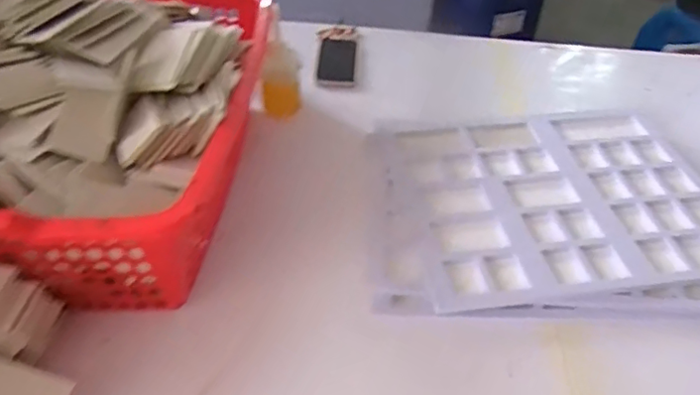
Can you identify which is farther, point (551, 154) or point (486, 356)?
point (551, 154)

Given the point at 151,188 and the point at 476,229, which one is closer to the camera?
the point at 151,188

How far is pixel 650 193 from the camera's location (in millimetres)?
766

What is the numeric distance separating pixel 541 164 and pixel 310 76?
430 millimetres

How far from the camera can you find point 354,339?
0.610 meters

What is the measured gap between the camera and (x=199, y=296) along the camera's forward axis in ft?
2.109

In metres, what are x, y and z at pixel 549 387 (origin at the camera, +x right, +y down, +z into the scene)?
(0.204, 0.194, 0.580)

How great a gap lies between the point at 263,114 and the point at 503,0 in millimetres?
1607

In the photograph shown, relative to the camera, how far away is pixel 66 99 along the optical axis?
575mm

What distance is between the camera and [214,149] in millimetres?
573

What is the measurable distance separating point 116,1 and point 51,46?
88 millimetres

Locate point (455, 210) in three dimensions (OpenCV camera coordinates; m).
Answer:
(0.135, 0.017, 0.728)

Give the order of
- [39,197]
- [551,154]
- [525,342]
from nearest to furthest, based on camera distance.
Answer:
[39,197] → [525,342] → [551,154]

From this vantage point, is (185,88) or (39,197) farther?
(185,88)

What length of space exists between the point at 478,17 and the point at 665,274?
1.750 m

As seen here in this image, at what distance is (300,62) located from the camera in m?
1.023

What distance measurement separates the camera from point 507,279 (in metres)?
0.653

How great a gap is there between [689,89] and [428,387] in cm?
82.4

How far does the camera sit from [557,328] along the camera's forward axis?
621mm

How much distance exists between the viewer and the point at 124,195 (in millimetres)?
573

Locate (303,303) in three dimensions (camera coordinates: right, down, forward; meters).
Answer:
(-0.053, 0.121, 0.650)

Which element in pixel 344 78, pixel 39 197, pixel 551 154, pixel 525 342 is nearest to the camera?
pixel 39 197

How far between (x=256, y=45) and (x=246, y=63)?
0.043 meters
